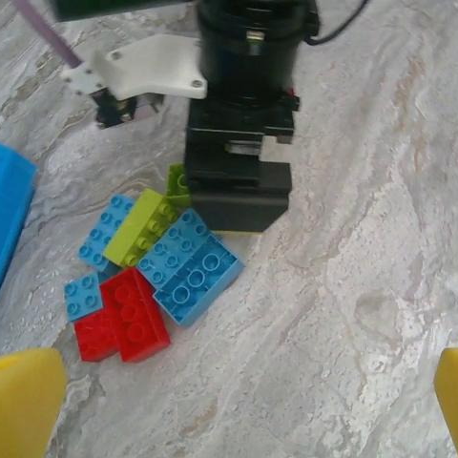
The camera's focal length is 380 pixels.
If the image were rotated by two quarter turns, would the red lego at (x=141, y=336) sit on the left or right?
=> right
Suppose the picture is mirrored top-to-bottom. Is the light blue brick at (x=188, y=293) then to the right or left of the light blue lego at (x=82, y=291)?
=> right
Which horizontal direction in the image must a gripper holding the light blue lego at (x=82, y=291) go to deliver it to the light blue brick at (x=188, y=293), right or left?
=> right
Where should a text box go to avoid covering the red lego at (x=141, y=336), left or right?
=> right
